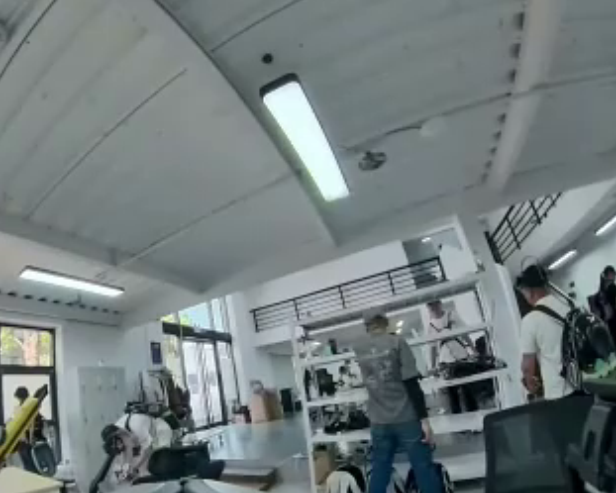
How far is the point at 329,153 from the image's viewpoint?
1.984 metres

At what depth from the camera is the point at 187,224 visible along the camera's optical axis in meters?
2.831

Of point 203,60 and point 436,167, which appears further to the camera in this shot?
point 436,167

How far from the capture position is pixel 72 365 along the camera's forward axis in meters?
3.158

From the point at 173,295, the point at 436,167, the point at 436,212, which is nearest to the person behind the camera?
the point at 436,167

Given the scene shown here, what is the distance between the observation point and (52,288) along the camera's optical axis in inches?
116.95

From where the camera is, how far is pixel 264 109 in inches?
78.55

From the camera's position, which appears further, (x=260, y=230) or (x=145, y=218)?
(x=260, y=230)

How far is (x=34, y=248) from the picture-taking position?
6.289ft

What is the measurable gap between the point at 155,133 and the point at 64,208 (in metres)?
1.065

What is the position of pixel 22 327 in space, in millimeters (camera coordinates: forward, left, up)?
(2859, 3996, -938)

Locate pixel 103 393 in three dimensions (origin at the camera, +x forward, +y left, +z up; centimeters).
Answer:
(316.5, 278.9, -200.3)

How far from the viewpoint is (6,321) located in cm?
262.1

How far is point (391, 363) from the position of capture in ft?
6.774

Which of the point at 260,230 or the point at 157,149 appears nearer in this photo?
the point at 157,149

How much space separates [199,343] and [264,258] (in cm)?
217.5

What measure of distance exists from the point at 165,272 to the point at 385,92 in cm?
290.7

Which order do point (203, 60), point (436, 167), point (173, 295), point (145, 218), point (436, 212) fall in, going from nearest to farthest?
point (203, 60)
point (145, 218)
point (436, 167)
point (436, 212)
point (173, 295)

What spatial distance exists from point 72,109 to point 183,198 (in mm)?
1204

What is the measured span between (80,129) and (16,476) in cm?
253.1

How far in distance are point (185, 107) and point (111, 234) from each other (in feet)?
5.107

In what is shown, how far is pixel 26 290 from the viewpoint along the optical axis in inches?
107.27

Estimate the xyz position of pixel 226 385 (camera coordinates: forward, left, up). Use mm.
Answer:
(5031, 1387, -2546)
